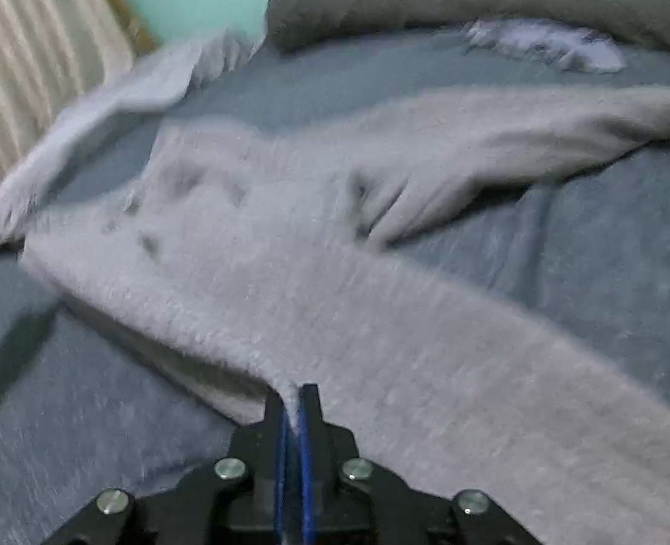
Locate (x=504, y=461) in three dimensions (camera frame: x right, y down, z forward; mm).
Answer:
(68, 71, 123)

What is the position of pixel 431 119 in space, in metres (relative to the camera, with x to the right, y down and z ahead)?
(0.094, -0.146, 0.330)

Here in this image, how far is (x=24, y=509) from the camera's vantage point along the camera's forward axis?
16.7 cm

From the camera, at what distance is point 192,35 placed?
55.45 inches

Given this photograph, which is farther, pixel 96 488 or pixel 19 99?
pixel 19 99

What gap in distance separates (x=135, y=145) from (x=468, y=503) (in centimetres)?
94.4

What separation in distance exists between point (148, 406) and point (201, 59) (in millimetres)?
1214

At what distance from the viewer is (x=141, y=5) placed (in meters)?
1.352

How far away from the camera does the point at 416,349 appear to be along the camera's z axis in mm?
163

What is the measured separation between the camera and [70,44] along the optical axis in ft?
3.737

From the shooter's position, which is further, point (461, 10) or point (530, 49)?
point (461, 10)

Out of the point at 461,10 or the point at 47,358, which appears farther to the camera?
the point at 461,10

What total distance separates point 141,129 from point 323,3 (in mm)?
601

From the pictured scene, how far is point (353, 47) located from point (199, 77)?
1.788ft

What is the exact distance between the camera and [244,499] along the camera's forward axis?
0.225 feet

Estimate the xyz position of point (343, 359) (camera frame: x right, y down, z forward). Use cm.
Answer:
(0.4, 4.0, 17.0)

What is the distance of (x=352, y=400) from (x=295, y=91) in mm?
642

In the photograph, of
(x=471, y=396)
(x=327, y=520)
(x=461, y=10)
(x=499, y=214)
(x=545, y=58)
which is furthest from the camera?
(x=461, y=10)

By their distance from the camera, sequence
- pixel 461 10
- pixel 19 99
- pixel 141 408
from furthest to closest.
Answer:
pixel 19 99 > pixel 461 10 > pixel 141 408

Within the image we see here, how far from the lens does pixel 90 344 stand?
0.287m

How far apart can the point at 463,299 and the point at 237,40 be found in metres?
1.381

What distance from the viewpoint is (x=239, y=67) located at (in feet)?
3.658

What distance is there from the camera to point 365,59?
0.689 m
